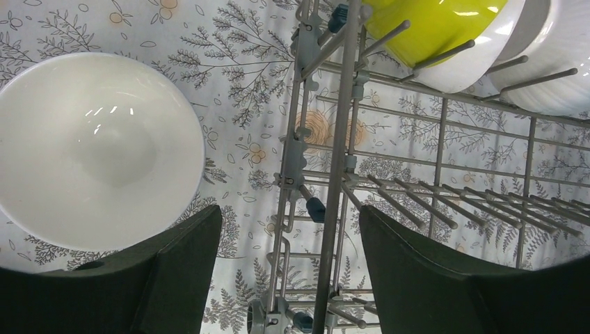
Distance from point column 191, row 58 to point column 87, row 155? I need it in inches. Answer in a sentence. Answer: Measured point to point, point column 87, row 155 and point column 191, row 58 are 4 inches apart.
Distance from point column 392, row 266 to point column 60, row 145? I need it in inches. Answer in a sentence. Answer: Measured point to point, point column 60, row 145 and point column 392, row 266 are 9 inches apart.
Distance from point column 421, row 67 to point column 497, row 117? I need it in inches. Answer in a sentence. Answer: Measured point to point, point column 497, row 117 and point column 421, row 67 are 7 inches apart.
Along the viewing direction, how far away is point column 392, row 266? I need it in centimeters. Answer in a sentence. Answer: Relative to the camera, point column 392, row 266 sits at a depth of 10 centimeters.
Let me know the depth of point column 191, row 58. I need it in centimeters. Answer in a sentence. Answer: Point column 191, row 58 is at a depth of 25 centimeters.
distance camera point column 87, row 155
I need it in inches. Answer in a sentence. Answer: The camera is separated from point column 87, row 155 by 8 inches.
